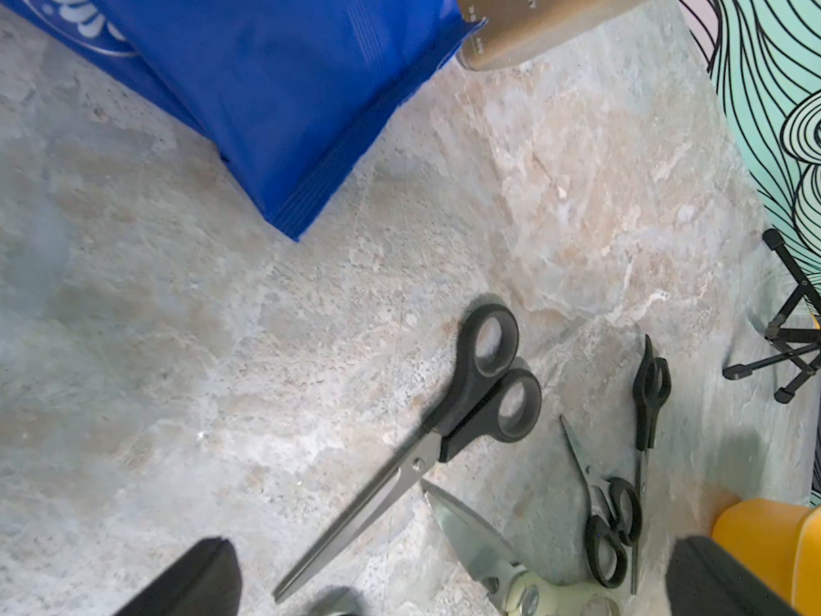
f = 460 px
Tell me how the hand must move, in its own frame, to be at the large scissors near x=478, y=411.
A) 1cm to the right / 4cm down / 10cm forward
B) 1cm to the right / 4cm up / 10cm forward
A) 1cm to the right / 4cm down / 10cm forward
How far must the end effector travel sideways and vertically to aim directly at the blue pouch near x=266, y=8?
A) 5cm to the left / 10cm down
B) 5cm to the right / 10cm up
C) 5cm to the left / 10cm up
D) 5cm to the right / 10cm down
C) 5cm to the left / 10cm up
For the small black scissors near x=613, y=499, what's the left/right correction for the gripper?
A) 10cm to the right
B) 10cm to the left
A) 10cm to the right
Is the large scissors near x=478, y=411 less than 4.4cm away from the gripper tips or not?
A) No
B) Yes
A) No
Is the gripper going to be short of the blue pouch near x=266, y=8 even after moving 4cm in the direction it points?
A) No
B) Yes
B) Yes
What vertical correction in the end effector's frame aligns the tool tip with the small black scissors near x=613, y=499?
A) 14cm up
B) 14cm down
B) 14cm down
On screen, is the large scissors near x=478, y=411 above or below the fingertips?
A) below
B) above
B) above
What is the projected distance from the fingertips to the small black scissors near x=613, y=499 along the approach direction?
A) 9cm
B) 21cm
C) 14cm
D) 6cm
C) 14cm
